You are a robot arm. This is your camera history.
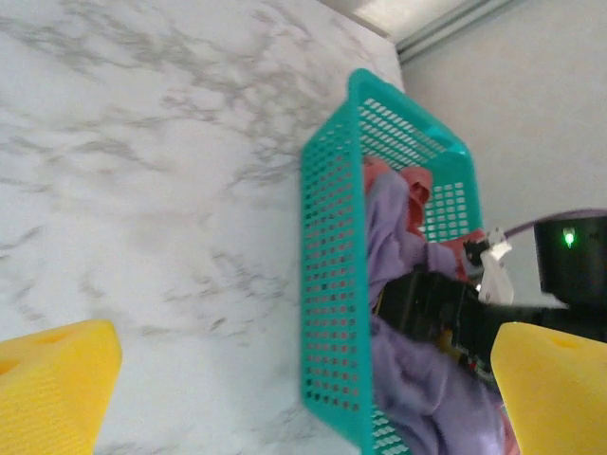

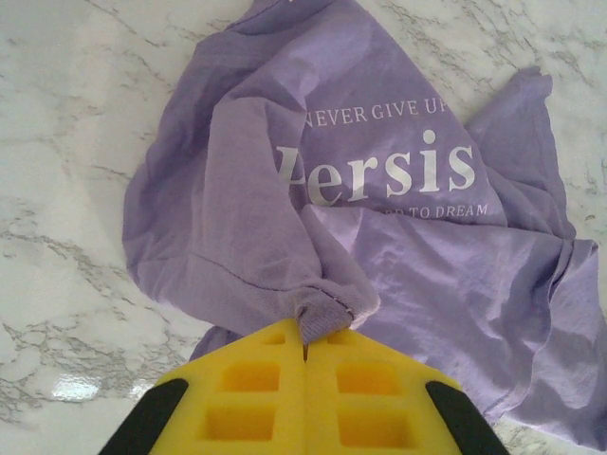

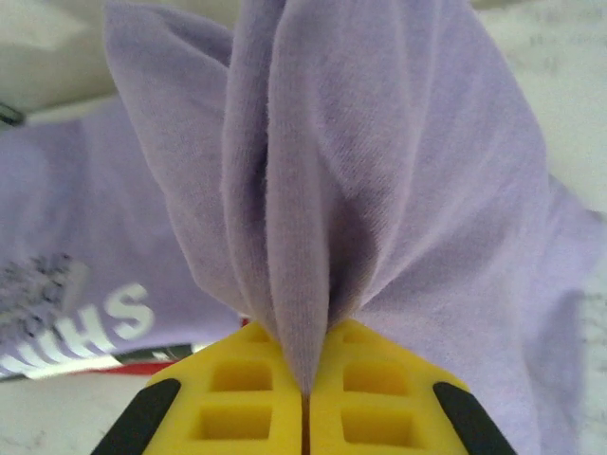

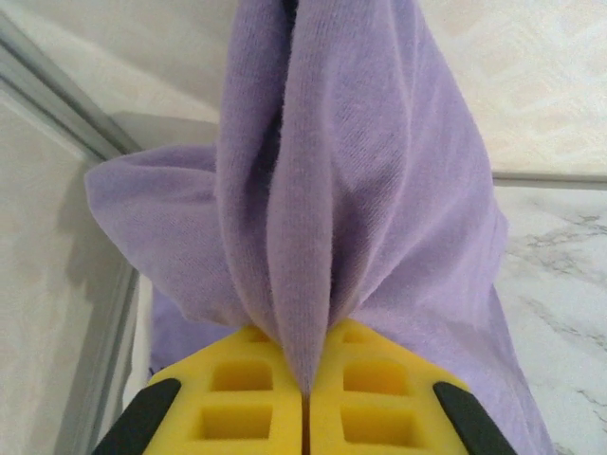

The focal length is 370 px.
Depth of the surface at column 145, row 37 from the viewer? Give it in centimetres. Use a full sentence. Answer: The surface at column 145, row 37 appears at a camera distance of 25.3 centimetres.
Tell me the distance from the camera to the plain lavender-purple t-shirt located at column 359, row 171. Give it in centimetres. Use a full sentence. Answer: The depth at the plain lavender-purple t-shirt located at column 359, row 171 is 7.5 centimetres.
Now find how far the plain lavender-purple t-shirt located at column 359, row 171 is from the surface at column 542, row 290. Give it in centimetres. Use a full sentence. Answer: The real-world distance between the surface at column 542, row 290 and the plain lavender-purple t-shirt located at column 359, row 171 is approximately 33.5 centimetres.
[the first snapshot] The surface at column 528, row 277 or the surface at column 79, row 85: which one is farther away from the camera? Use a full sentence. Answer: Between the surface at column 528, row 277 and the surface at column 79, row 85, the object deeper in the scene is the surface at column 528, row 277.
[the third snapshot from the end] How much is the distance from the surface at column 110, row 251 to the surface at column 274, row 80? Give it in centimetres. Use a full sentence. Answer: The Euclidean distance from the surface at column 110, row 251 to the surface at column 274, row 80 measures 15.3 centimetres.
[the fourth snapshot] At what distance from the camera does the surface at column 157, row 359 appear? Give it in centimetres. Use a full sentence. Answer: The depth at the surface at column 157, row 359 is 27.6 centimetres.
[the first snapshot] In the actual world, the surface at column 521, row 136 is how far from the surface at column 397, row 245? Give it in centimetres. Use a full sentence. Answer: The surface at column 521, row 136 and the surface at column 397, row 245 are 37.8 centimetres apart.
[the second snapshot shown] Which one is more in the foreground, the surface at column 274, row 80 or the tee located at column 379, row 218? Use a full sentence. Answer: Of the surface at column 274, row 80 and the tee located at column 379, row 218, the shallower in depth is the surface at column 274, row 80.
